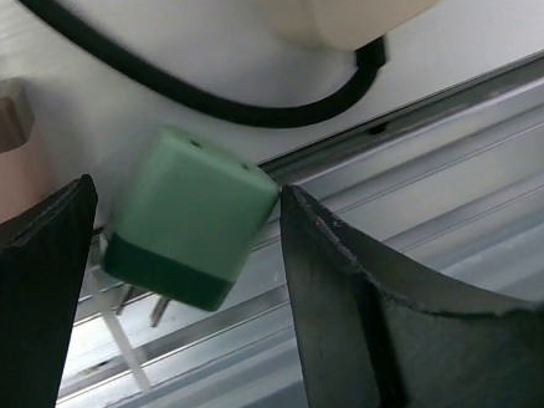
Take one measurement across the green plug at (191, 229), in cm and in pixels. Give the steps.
Physical span: about 4.0 cm
Opposite edges: (124, 193), (246, 258)
Span in pixels = sqrt((246 - 124)^2 + (258 - 193)^2) = 138 px
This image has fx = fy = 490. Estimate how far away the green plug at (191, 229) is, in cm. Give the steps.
Distance from the camera = focal length * physical span / span in pixels = 490 * 4.0 / 138 = 14.2 cm
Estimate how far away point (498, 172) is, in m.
0.193
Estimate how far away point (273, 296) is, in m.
0.188
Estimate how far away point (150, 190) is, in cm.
13.2
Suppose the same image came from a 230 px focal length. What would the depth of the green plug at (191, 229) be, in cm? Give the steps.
Distance from the camera = focal length * physical span / span in pixels = 230 * 4.0 / 138 = 6.7 cm
